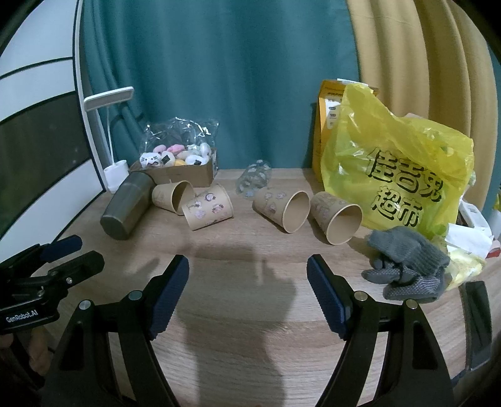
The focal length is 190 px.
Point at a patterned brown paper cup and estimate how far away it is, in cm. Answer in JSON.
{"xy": [211, 207], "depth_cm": 32.7}
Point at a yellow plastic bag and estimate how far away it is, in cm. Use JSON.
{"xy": [407, 170], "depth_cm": 25.0}
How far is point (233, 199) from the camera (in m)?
0.430
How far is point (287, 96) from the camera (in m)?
0.419
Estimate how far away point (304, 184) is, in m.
0.464
